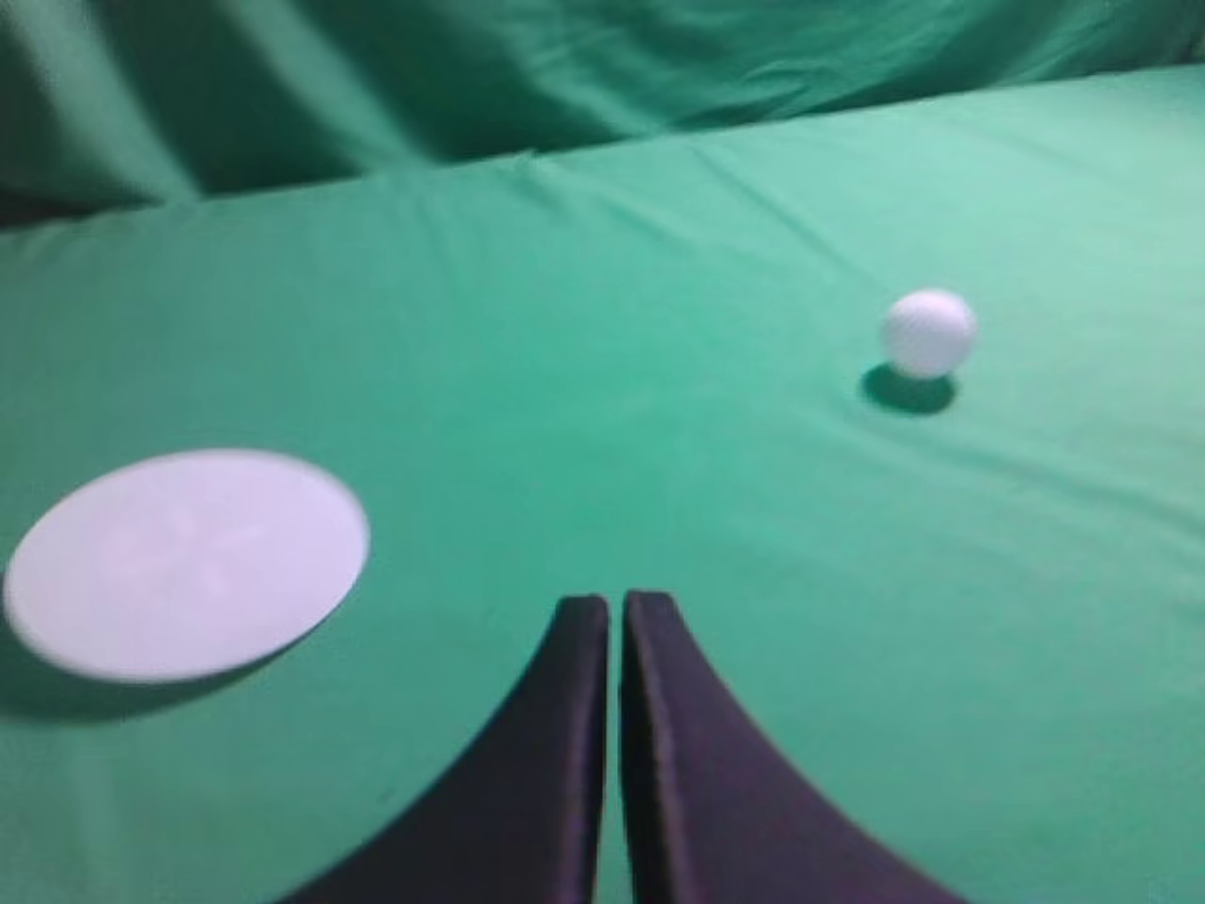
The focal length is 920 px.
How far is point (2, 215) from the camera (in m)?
0.626
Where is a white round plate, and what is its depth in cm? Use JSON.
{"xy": [185, 564], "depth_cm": 33.0}
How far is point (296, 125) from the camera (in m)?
0.674
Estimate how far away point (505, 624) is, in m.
0.311
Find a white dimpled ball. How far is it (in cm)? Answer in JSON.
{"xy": [931, 328], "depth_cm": 40.1}
